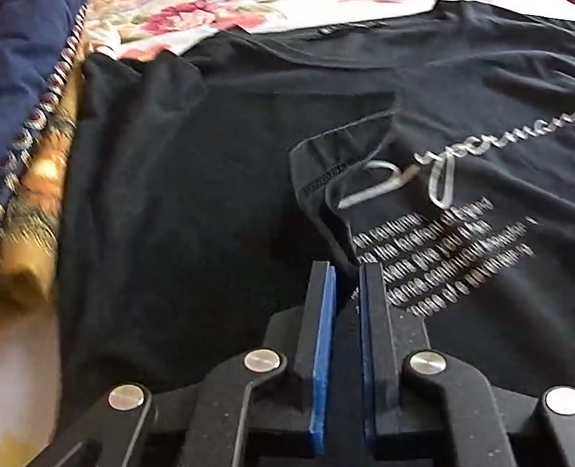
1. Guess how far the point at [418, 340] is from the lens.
Approx. 3.6 in
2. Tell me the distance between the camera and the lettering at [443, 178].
Approx. 8.6 in
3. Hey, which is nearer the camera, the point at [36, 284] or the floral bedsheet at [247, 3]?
The point at [36, 284]
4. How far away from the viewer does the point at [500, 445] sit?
Approx. 2.3 in
